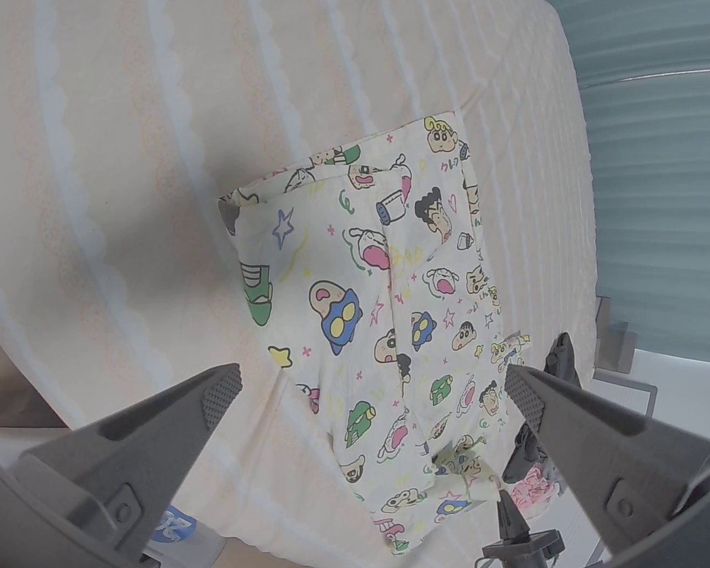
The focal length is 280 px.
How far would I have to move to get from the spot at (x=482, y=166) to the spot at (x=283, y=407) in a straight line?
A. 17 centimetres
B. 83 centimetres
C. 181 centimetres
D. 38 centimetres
D.
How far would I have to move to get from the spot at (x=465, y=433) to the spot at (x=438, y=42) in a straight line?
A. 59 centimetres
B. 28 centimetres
A.
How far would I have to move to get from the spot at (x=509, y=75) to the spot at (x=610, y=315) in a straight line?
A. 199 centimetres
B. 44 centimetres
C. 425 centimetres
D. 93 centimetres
A.
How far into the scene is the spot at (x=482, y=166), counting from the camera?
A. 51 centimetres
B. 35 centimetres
B.
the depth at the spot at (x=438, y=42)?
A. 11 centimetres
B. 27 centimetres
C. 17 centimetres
B.
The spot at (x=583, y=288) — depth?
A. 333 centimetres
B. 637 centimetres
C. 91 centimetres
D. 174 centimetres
C.
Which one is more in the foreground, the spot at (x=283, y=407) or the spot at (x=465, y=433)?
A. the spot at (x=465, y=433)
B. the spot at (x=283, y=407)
B.
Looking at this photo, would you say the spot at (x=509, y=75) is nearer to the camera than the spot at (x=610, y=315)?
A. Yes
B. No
A.
